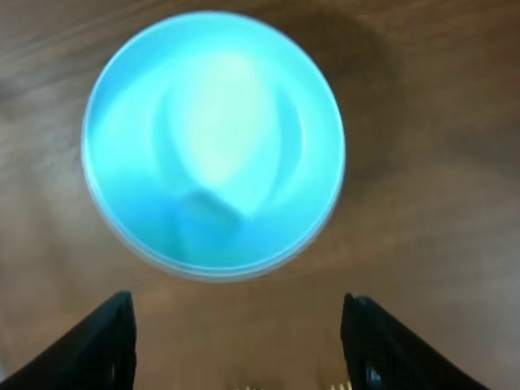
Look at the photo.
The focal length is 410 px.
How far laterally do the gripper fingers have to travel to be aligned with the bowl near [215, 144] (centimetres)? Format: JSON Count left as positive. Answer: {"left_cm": 2}
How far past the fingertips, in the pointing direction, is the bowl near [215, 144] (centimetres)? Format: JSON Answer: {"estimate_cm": 15}
